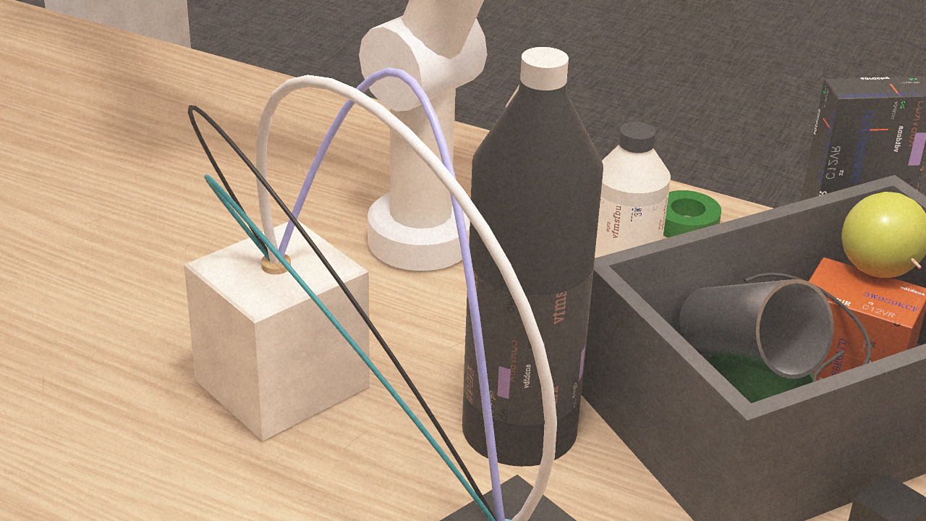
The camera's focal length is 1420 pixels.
Question: farther from camera: the bottle at (632,192) than pixel (257,511)?
Answer: Yes.

Question: How far is the cup at (782,325) from me, looking through this camera? (Unit: centimeters) Reply in plain English.
Answer: Looks like 107.7 centimeters.

Question: Depth check: which is nearer the camera, pixel (537,284) or pixel (213,201)? Reply in plain English.
Answer: It looks like pixel (537,284) is nearer.

Question: Estimate the camera's range to pixel (653,1). (Unit: centimeters) Reply in plain English.
Answer: Roughly 347.2 centimeters.

Question: Does the gap between the lens and pixel (662,64) exceed 200 centimeters?
Answer: Yes.

Question: Camera distance of pixel (588,27)? (Unit: centimeters) Reply in plain English.
Answer: I'd say 333.8 centimeters.

Question: Let me know whether pixel (599,302) is farther from the camera than 70 centimeters.
Answer: Yes.

